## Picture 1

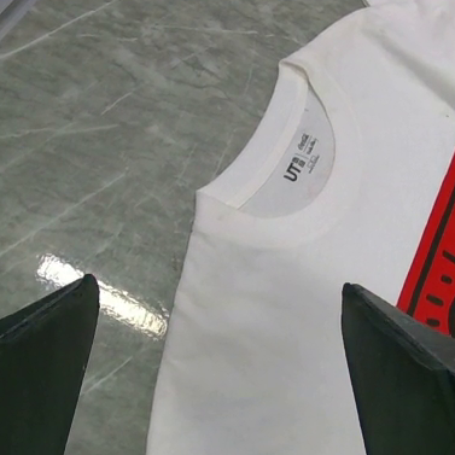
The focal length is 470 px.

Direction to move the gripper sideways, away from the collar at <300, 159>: left.
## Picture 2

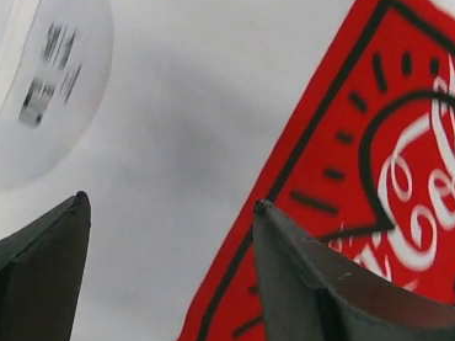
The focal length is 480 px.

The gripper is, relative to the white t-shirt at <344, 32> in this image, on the left.
